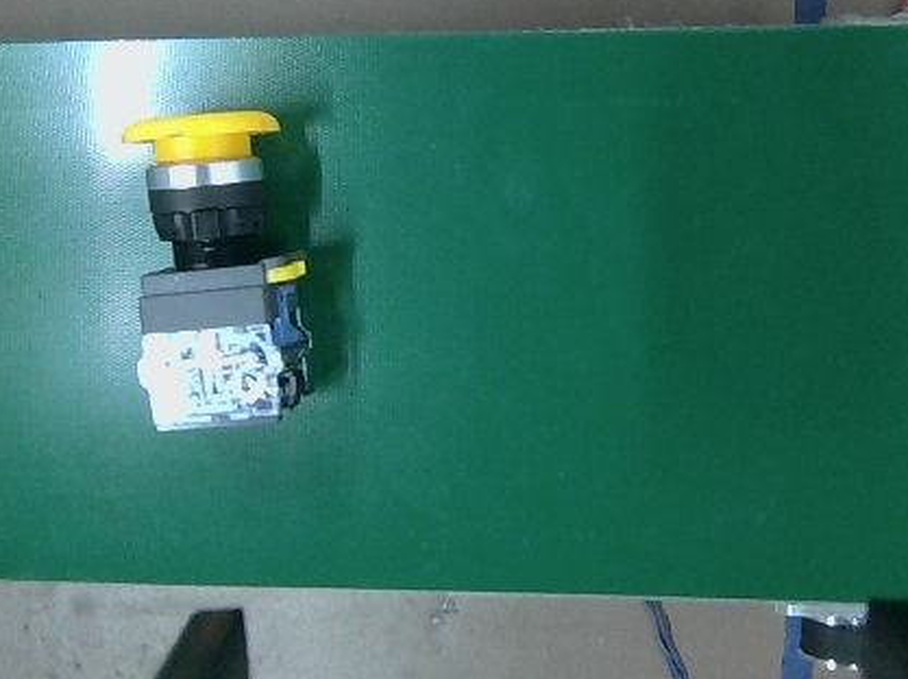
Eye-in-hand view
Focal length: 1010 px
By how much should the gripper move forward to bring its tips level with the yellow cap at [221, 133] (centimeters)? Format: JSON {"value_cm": 10.6}
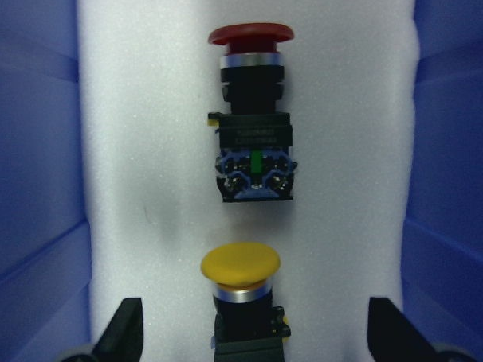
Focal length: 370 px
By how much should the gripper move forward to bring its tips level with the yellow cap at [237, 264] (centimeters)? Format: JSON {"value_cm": 1.5}
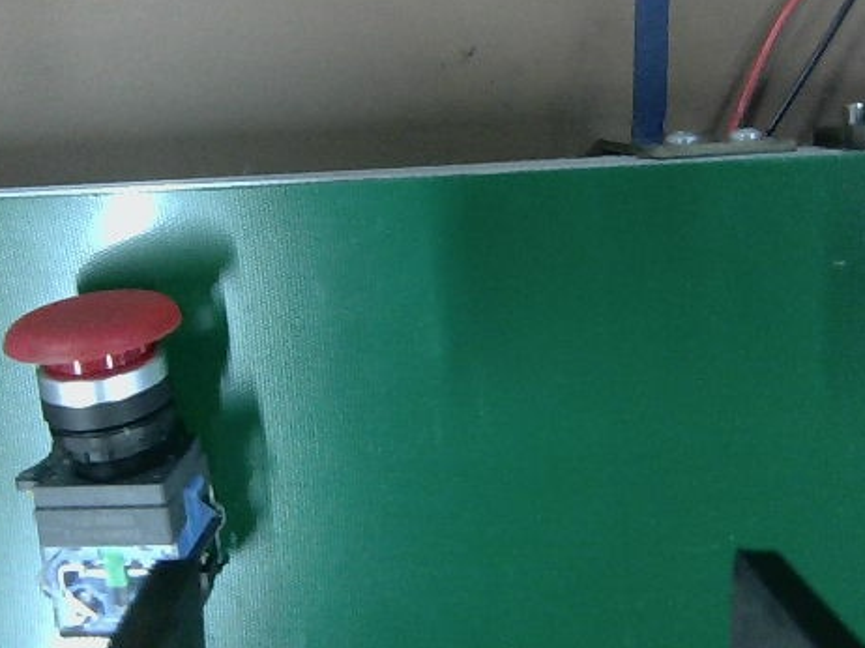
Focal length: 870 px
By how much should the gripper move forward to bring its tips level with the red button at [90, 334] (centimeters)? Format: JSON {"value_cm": 4.0}
